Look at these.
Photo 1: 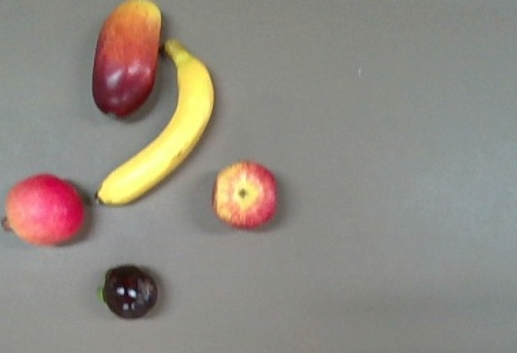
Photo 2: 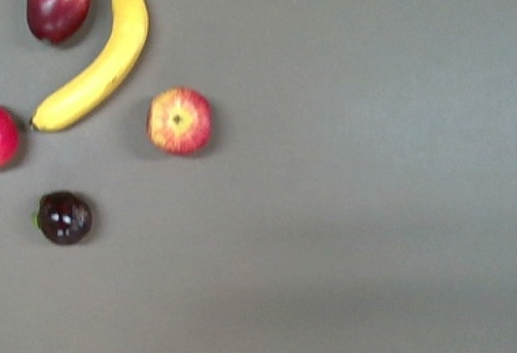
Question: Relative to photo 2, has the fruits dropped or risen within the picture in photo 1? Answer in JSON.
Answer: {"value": "dropped"}

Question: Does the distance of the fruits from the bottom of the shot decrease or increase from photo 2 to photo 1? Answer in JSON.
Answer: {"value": "decrease"}

